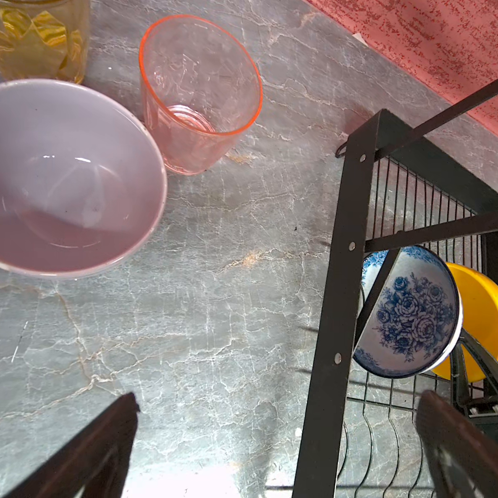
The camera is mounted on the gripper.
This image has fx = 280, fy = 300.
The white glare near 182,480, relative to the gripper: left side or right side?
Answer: left
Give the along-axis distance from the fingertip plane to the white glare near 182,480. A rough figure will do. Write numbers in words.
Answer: six centimetres
